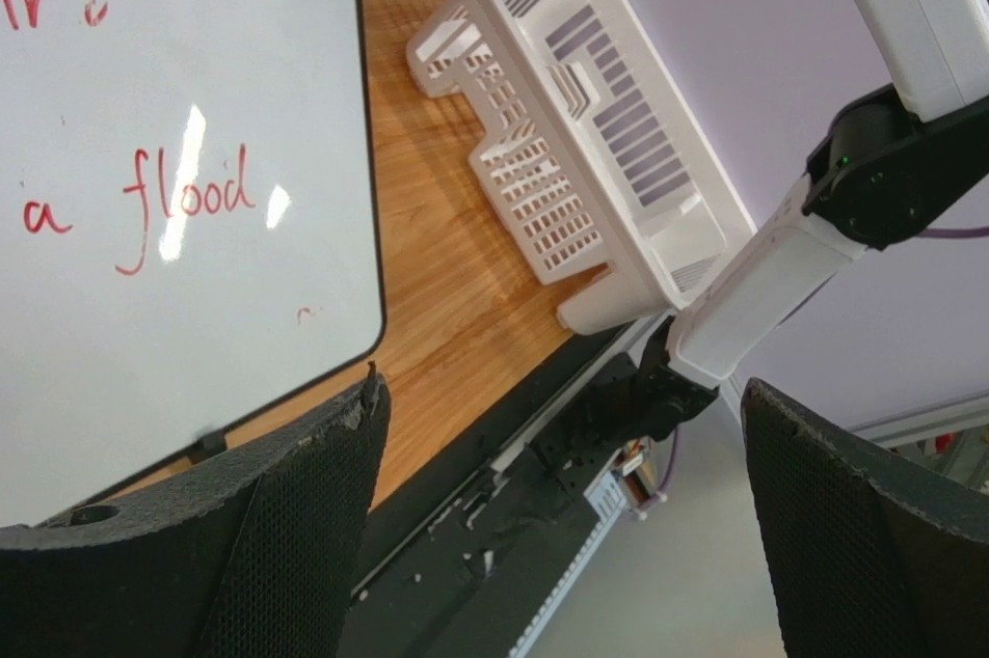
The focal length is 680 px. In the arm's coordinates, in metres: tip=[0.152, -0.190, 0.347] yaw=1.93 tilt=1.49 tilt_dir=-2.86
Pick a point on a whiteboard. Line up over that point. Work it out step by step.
Whiteboard: pixel (126, 303)
Spot straight below the gripper: (107, 587)
Gap right in the picture ≈ -0.055 m, ignoring height (the point only appears right of the landing spot because of the viewpoint)
Gap up in the picture ≈ 0.115 m
Picture right, in the arm's axes = (cos(yaw), sin(yaw)) = (cos(1.93), sin(1.93)) = (-0.352, 0.936)
Picture up, in the arm's axes = (-sin(yaw), cos(yaw)) = (-0.936, -0.352)
Move = gap right × picture right + gap up × picture up = -0.055 × (-0.352, 0.936) + 0.115 × (-0.936, -0.352) = (-0.088, -0.092) m
New position = tip + move = (0.152, -0.190) + (-0.088, -0.092) = (0.064, -0.282) m
Distance to move = √((-0.088)² + (-0.092)²) = 0.127 m
Lined up already (within 0.02 m)? 0.127 ≥ 0.02, so no
